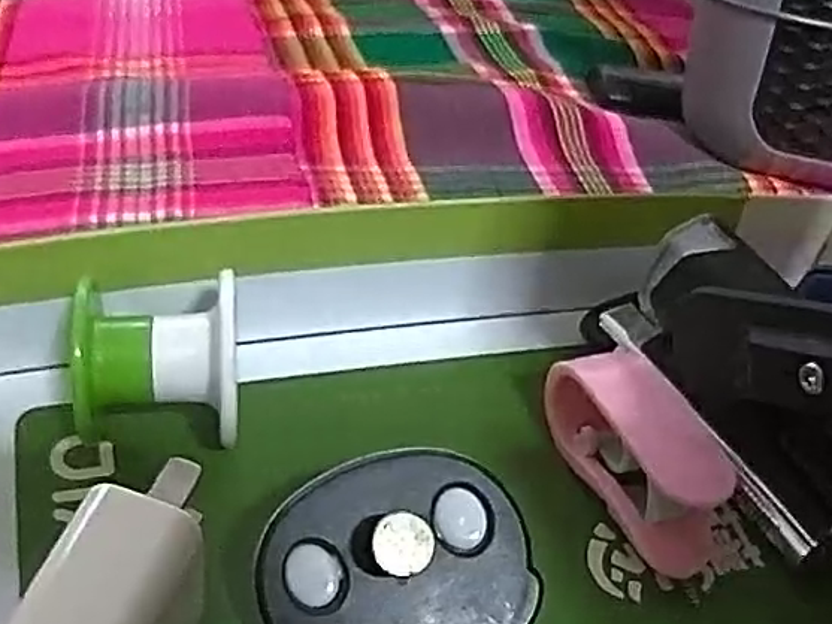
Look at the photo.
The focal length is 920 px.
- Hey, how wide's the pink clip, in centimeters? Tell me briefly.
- 2.6 cm wide.
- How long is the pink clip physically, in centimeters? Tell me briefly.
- I'd guess 4.5 cm.
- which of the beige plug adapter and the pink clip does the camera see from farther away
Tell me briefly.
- The pink clip is more distant.
